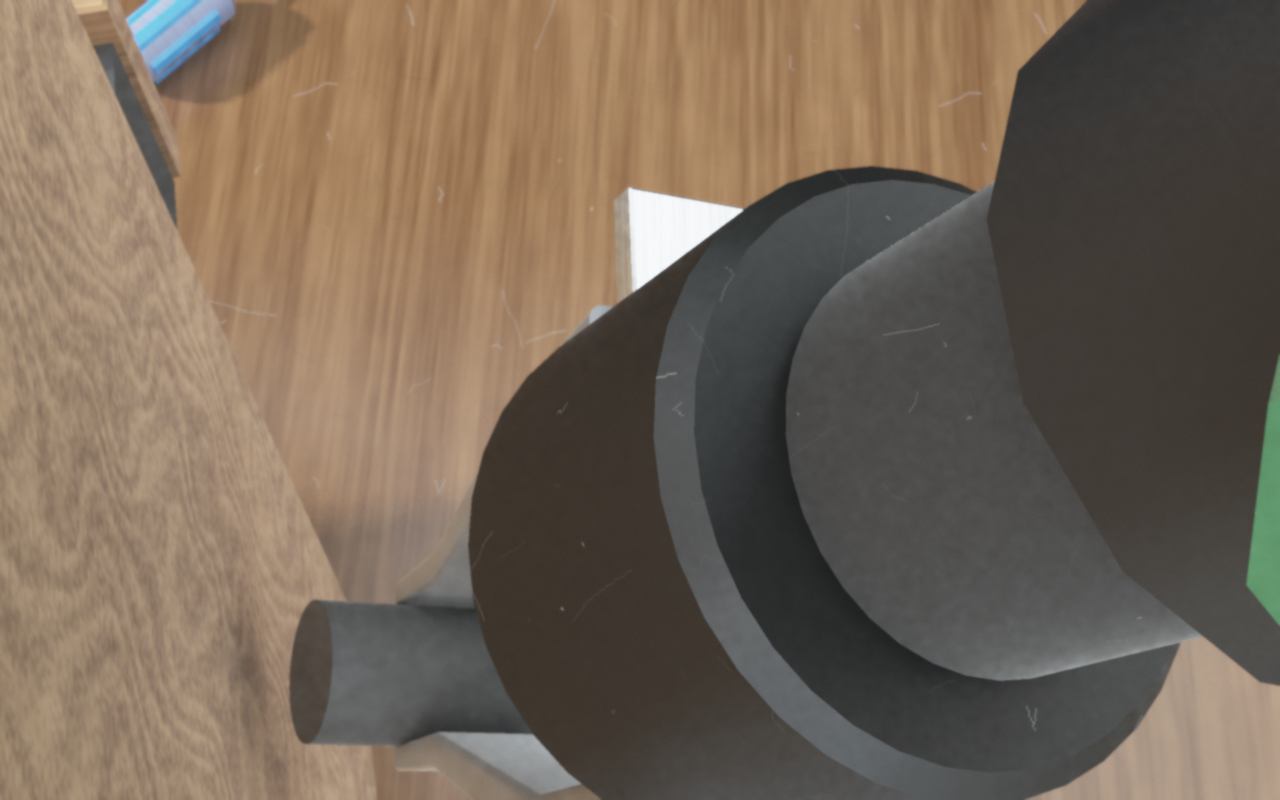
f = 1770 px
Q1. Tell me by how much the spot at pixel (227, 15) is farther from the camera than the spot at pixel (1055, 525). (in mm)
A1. 452 mm

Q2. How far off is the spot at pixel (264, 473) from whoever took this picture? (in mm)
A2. 388 mm

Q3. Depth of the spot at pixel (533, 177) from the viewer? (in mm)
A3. 588 mm

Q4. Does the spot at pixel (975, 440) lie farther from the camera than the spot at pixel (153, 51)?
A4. no

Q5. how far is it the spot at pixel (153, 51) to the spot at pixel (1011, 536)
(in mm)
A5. 491 mm

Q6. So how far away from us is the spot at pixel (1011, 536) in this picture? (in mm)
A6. 166 mm

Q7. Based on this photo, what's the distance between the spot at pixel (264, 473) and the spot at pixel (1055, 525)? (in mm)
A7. 257 mm

